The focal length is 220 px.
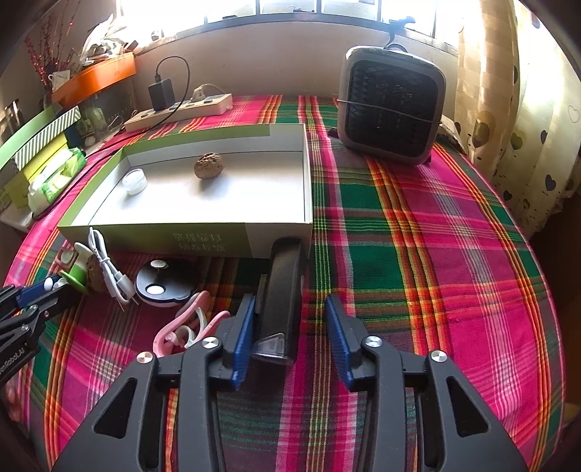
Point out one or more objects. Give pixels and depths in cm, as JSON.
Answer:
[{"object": "black stapler", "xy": [283, 297], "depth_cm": 10.2}]

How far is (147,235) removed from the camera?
5.14 inches

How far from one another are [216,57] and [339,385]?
0.634 metres

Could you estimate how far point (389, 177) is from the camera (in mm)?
209

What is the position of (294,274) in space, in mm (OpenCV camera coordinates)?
(3, 15, 110)

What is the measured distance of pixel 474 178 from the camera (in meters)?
0.232

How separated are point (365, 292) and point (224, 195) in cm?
14.0

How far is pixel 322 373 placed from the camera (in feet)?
0.336

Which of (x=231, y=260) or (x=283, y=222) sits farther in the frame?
(x=231, y=260)

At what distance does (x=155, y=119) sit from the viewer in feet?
1.149

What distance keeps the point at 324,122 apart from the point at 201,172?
0.721 ft

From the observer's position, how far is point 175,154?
231mm

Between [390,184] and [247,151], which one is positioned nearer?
[390,184]

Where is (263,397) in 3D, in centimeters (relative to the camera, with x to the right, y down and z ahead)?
(-1.3, 7.8, 9.4)

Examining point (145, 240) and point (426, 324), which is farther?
point (145, 240)

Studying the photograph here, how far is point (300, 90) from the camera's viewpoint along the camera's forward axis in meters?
0.437

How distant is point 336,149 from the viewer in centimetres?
24.5

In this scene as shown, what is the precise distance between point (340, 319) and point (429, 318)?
74 millimetres
